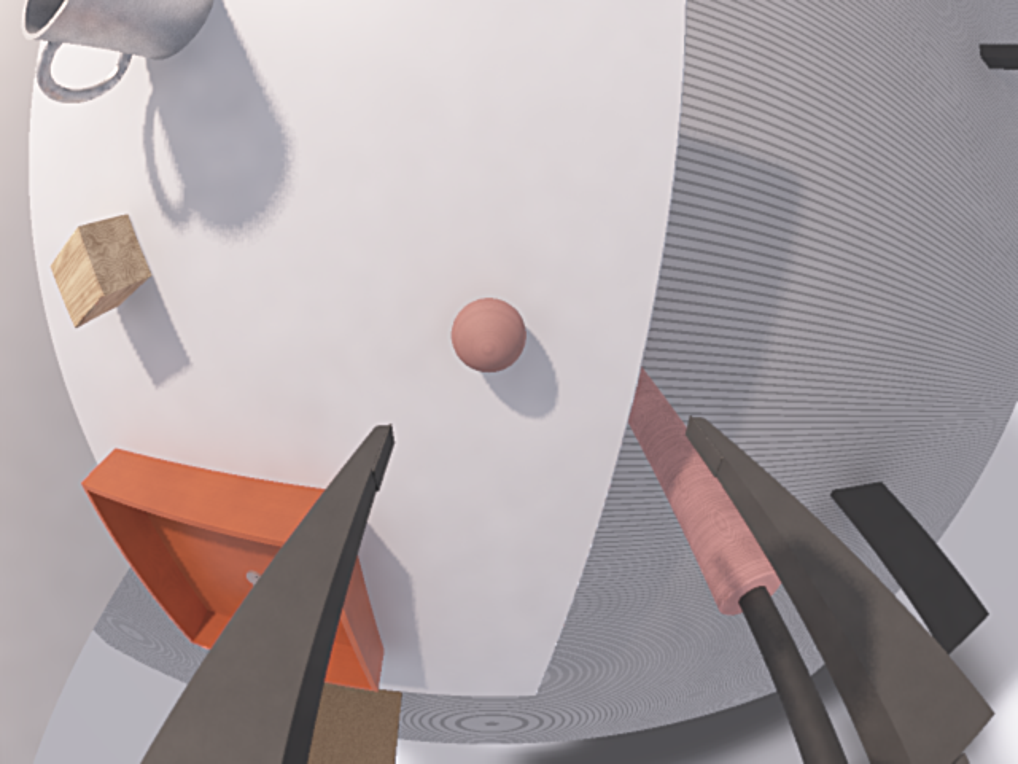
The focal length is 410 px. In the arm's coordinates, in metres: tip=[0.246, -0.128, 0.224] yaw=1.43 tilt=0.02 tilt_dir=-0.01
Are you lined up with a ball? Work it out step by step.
Ball: at (489, 335)
Going straight down, the gripper lands at: (515, 293)
Gap right in the image ≈ -0.016 m
Gap up in the image ≈ -0.010 m
Image right, in the arm's axes = (cos(yaw), sin(yaw)) = (cos(1.43), sin(1.43)) = (0.140, 0.990)
Image up, in the arm's axes = (-sin(yaw), cos(yaw)) = (-0.990, 0.140)
Move = gap right × image right + gap up × image up = -0.016 × (0.140, 0.990) + (-0.010) × (-0.990, 0.140) = (0.008, -0.017) m
Target = tip + move = (0.246, -0.128) + (0.008, -0.017) = (0.254, -0.145) m
Distance to move = √(0.008² + (-0.017)²) = 0.019 m
Lined up (within 0.02 m)? 0.019 < 0.02, so yes
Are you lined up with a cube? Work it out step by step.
Cube: at (99, 268)
Going straight down, the gripper lands at: (515, 293)
Gap right in the image ≈ -0.268 m
Gap up in the image ≈ 0.051 m
Image right, in the arm's axes = (cos(yaw), sin(yaw)) = (cos(1.43), sin(1.43)) = (0.140, 0.990)
Image up, in the arm's axes = (-sin(yaw), cos(yaw)) = (-0.990, 0.140)
Move = gap right × image right + gap up × image up = -0.268 × (0.140, 0.990) + 0.051 × (-0.990, 0.140) = (-0.088, -0.258) m
Target = tip + move = (0.246, -0.128) + (-0.088, -0.258) = (0.158, -0.386) m
Distance to move = √((-0.088)² + (-0.258)²) = 0.273 m
Lined up (within 0.02 m)? 0.273 ≥ 0.02, so no
